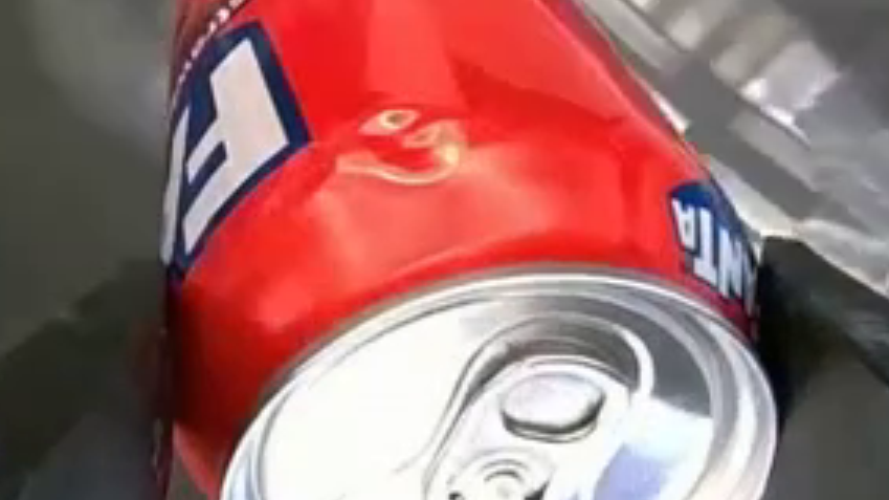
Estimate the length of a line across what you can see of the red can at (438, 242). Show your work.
Actual span: about 6.0 cm
Edge pixels: (164, 254), (745, 229)
Apparent span = sqrt((745 - 164)^2 + (254 - 229)^2) = 582 px
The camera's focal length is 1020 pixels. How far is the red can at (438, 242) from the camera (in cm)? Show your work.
Depth = focal length * actual span / apparent span = 1020 * 6.0 / 582 = 10.5 cm
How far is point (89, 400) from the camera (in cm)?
7.3
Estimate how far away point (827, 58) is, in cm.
32.4
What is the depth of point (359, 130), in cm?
10.1
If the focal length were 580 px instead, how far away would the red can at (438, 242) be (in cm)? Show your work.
Depth = focal length * actual span / apparent span = 580 * 6.0 / 582 = 6.0 cm
